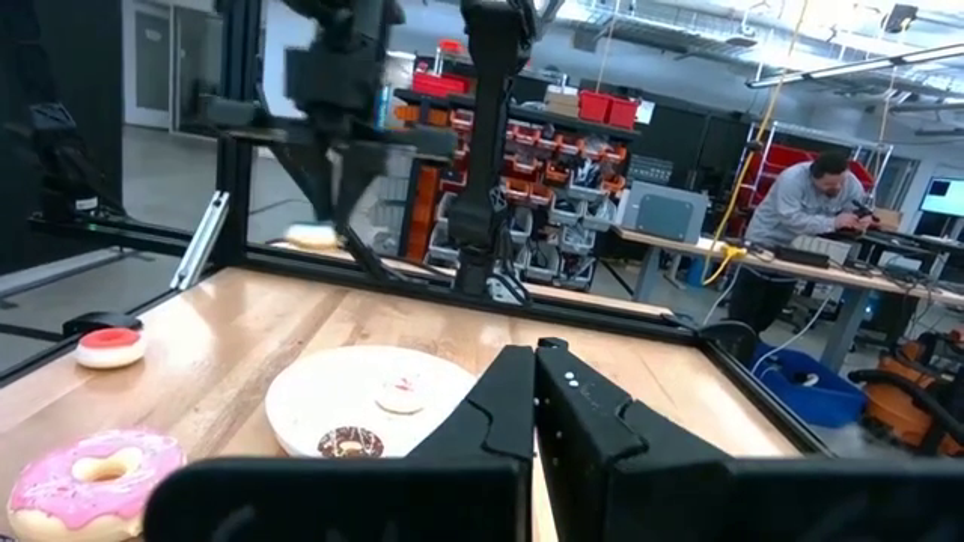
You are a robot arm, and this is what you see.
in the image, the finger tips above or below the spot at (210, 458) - above
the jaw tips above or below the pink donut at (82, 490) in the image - above
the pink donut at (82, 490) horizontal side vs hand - left
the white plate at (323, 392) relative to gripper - left: 0.16 metres; down: 0.19 metres; forward: 0.27 metres
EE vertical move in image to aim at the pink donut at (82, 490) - down
